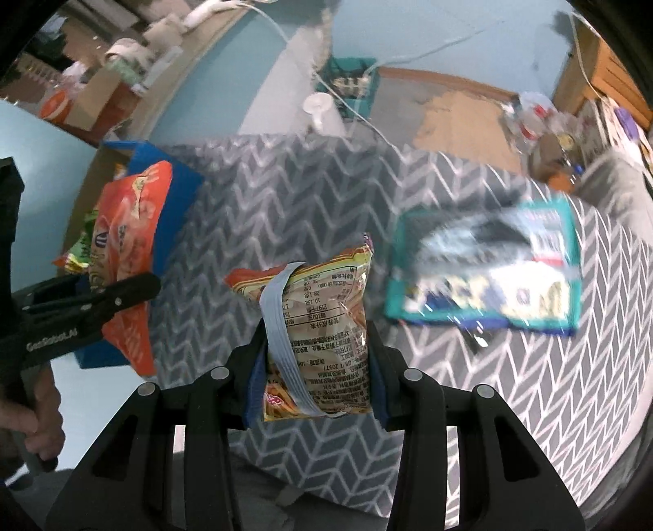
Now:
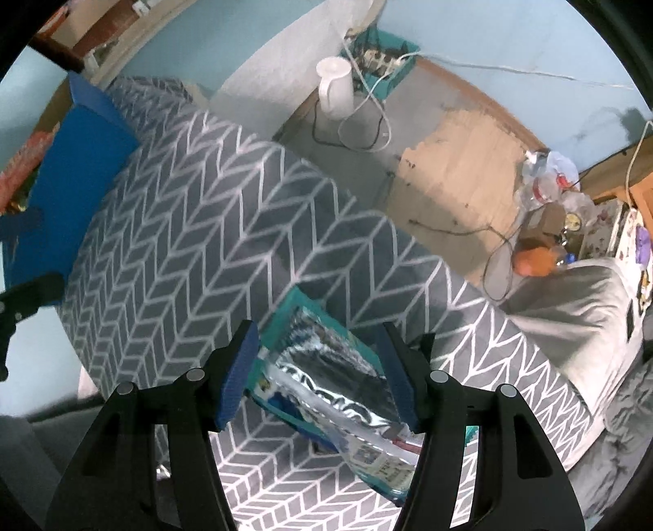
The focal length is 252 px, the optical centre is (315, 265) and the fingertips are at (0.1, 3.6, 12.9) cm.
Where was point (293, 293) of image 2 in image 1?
[402, 217]
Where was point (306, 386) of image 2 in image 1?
[452, 261]
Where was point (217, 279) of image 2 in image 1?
[332, 239]
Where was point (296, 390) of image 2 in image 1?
[445, 272]
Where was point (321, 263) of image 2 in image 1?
[408, 193]
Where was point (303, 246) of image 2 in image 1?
[391, 187]
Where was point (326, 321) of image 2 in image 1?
[439, 213]
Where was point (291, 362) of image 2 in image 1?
[431, 250]
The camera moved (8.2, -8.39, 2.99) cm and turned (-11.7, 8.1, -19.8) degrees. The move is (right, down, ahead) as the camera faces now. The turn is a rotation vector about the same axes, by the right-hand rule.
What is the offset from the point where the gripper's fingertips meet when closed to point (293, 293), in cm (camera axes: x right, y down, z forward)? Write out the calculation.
Match in image 1: (402, 217)
Lens distortion: small
With the camera's turn undone = (402, 217) rotated by (11.7, -8.1, 19.8) degrees = (387, 192)
Shift in y = 192 - 293 = -101 px
Pixels from centre = 192 - 265 = -73 px
Depth = (focal length * move down - pixels from centre * move ahead) / shift = (252 * (-8.39) - (-73) * 2.99) / (-101) = (-2114.28 - (-218.27)) / (-101) = -1896.01 / (-101) = 18.8 cm
Right of the camera = (x - centre x) * depth / focal length = (293 - 315) * 18.8 / 252 = -1.6 cm
Down from the camera = (y - centre y) * depth / focal length = (293 - 265) * 18.8 / 252 = 2.1 cm
From the fingertips = (right, down, depth) - fingertips = (-1.6, 2.1, 18.8) - (0.1, 3.6, 12.9) = (-1.7, -1.5, 5.9) cm
Between the fingers? no
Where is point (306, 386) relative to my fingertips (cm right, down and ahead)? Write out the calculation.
Match in image 1: (452, 261)
Lens distortion: significant, but it mostly cancels in the depth
With the camera's turn undone = (452, 261) rotated by (11.7, -8.1, 19.8) degrees = (412, 250)
Shift in y = 250 - 386 = -136 px
Pixels from centre = 250 - 265 = -15 px
Depth = (focal length * move down - pixels from centre * move ahead) / shift = (252 * (-8.39) - (-15) * 2.99) / (-136) = (-2114.28 - (-44.85)) / (-136) = -2069.43 / (-136) = 15.2 cm
Right of the camera: about -0.6 cm
Down from the camera: about 7.9 cm
From the fingertips = (right, down, depth) - fingertips = (-0.6, 7.9, 15.2) - (0.1, 3.6, 12.9) = (-0.7, 4.3, 2.3) cm
Between the fingers? no
